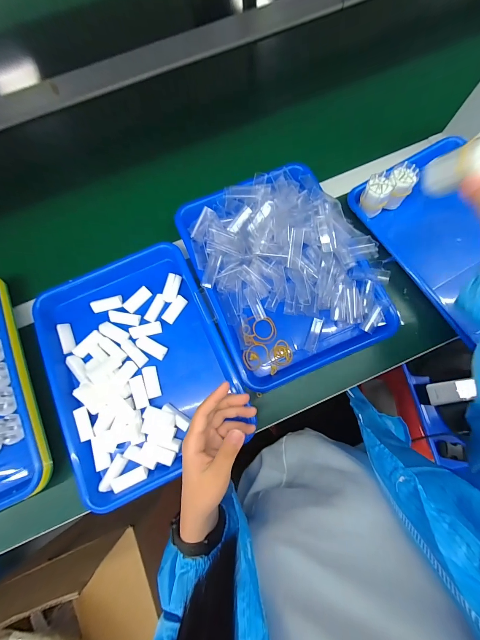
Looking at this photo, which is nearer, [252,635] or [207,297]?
[252,635]

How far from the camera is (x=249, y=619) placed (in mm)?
197

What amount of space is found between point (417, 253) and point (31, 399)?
25.79 inches

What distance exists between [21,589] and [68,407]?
16.78 inches

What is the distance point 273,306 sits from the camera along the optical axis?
0.43 metres

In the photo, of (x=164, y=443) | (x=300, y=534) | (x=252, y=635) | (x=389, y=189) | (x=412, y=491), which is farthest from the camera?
(x=389, y=189)

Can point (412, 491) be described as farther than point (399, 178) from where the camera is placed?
No

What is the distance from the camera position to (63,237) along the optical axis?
963 mm

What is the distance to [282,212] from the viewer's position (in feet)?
1.41

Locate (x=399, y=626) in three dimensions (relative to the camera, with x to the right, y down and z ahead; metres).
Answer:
(0.099, 0.191, 0.170)

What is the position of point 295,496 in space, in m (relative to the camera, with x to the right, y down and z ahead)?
(0.066, 0.211, 0.325)

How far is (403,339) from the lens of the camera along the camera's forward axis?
44.9 centimetres

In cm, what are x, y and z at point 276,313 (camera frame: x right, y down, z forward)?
(5.7, -1.0, 43.2)

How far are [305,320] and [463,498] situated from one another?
259mm

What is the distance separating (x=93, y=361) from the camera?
40.8cm

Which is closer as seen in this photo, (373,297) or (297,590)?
(297,590)

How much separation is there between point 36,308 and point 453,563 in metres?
0.54

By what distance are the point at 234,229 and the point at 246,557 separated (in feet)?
1.25

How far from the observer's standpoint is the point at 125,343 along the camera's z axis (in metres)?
0.42

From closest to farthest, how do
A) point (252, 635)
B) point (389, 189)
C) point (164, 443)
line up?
1. point (252, 635)
2. point (164, 443)
3. point (389, 189)

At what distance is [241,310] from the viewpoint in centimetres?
42.7

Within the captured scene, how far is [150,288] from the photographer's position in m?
0.45

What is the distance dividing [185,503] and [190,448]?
70 mm
